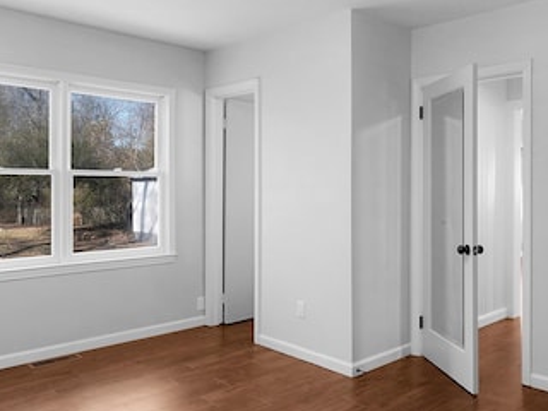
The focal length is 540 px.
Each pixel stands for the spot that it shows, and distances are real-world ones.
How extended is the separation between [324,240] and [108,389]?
1.78m

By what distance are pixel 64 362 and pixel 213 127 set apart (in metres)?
2.37

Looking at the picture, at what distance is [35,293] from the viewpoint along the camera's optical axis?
429 cm

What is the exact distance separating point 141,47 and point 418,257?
2.99 metres

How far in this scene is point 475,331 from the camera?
134 inches

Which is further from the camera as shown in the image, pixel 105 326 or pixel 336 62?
pixel 105 326

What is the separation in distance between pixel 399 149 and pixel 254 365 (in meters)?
1.99

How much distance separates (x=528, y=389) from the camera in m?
3.52

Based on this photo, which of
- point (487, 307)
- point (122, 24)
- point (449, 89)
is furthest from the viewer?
point (487, 307)

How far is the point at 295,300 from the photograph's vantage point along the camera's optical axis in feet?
14.2

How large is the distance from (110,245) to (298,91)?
2124 millimetres

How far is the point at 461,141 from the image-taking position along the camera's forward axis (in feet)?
12.2

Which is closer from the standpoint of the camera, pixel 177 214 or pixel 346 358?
pixel 346 358

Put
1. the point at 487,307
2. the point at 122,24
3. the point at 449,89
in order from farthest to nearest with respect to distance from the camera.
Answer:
the point at 487,307
the point at 122,24
the point at 449,89

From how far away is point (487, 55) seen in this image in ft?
12.2

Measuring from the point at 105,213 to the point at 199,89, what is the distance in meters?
1.45

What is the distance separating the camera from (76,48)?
4424 mm

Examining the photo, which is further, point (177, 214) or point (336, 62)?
point (177, 214)

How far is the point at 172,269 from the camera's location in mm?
5066

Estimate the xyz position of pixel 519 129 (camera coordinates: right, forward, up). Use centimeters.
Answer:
(259, 545, 80)

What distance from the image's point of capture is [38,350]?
4.31 meters

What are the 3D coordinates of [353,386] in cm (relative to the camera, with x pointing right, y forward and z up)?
(55, 365, -121)

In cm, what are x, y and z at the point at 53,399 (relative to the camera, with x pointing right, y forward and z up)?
(-137, 356, -121)
